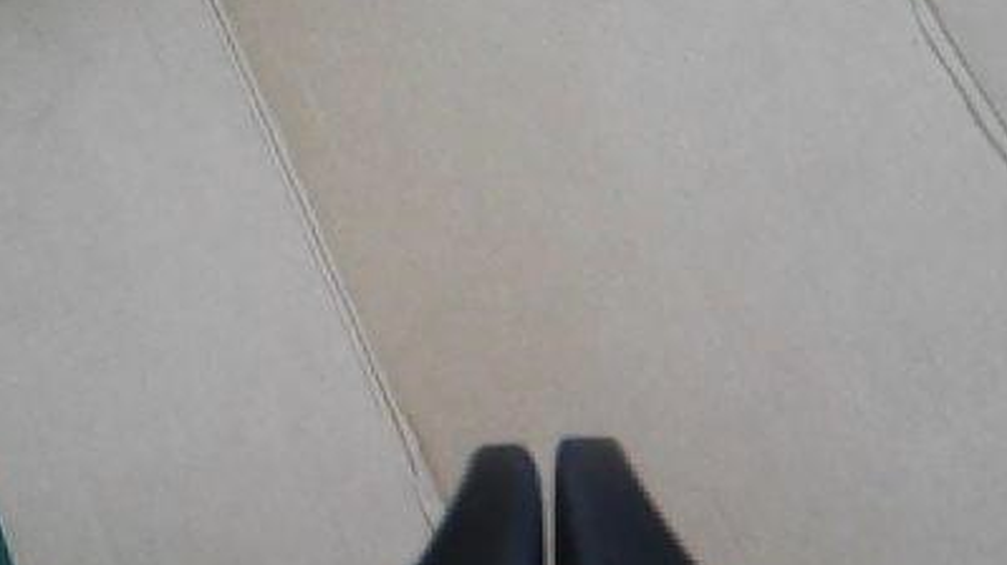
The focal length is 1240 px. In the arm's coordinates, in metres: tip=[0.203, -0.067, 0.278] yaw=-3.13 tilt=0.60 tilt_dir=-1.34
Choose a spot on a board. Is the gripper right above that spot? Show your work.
Board: at (695, 170)
Going straight down, the gripper lands at: (667, 502)
Gap right in the picture ≈ 0.013 m
Gap up in the picture ≈ 0.088 m
Picture right, in the arm's axes = (cos(yaw), sin(yaw)) = (cos(-3.13), sin(-3.13)) = (-1.000, -0.012)
Picture up, in the arm's axes = (-sin(yaw), cos(yaw)) = (0.012, -1.000)
Move = gap right × picture right + gap up × picture up = 0.013 × (-1.000, -0.012) + 0.088 × (0.012, -1.000) = (-0.012, -0.088) m
New position = tip + move = (0.203, -0.067) + (-0.012, -0.088) = (0.191, -0.155) m
Length of the move = √((-0.012)² + (-0.088)²) = 0.089 m
Lined up (within 0.02 m)? 0.089 ≥ 0.02, so no
